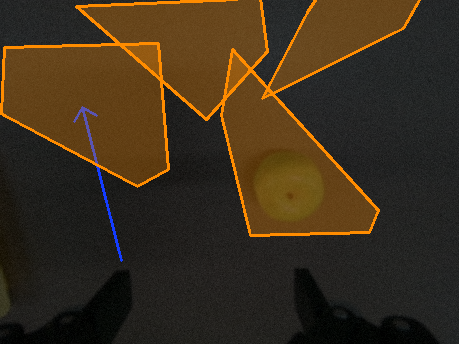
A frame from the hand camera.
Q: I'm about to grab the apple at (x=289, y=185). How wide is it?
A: 7.6 centimeters
